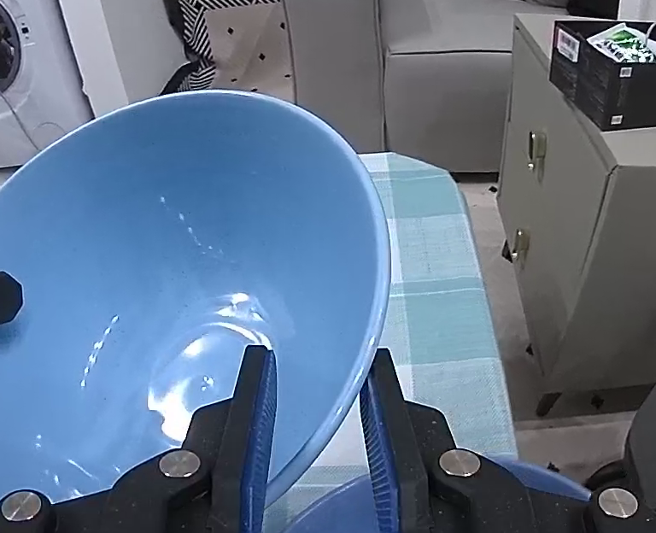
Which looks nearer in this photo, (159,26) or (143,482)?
(143,482)

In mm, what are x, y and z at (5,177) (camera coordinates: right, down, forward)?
(-1060, -281, 1473)

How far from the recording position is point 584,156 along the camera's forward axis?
0.493 metres

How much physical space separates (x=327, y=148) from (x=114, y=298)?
113mm

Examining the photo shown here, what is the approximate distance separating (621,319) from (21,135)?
63.36 inches

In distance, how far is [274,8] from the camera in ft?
5.329

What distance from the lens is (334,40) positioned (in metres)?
0.953

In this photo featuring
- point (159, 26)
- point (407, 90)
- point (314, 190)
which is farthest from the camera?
point (159, 26)

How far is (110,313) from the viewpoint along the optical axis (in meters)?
0.205

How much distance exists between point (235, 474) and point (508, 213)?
0.864 metres

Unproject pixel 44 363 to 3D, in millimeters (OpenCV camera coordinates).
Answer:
(-109, 39, 180)

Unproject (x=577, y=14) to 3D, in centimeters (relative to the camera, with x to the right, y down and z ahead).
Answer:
(61.4, -60.3, 106.4)

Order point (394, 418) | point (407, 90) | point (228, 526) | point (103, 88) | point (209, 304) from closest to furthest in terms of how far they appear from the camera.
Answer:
point (228, 526)
point (394, 418)
point (209, 304)
point (407, 90)
point (103, 88)

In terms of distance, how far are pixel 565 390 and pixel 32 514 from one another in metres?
0.717

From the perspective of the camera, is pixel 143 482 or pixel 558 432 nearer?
pixel 143 482

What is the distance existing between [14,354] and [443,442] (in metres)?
0.162

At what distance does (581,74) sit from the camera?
46.1 centimetres

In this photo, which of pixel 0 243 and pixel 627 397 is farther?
pixel 627 397

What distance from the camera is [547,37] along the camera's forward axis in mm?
630

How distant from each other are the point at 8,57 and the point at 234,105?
4.742 feet

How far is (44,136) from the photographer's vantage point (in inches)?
54.60

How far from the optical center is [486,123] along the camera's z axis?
103.6 centimetres

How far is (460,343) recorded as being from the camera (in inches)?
13.96
